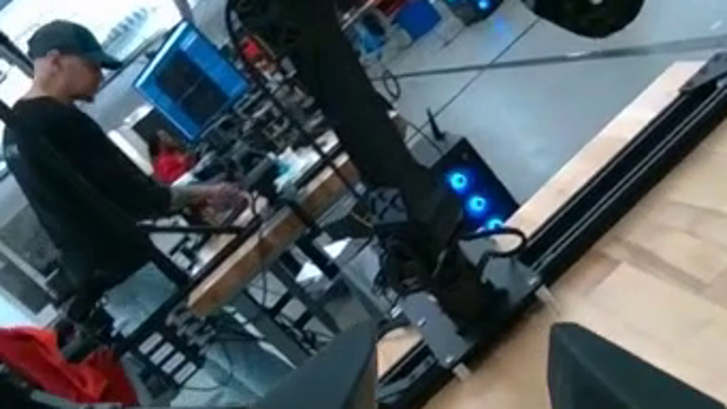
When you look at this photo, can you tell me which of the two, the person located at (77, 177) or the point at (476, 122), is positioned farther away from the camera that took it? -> I think the point at (476, 122).
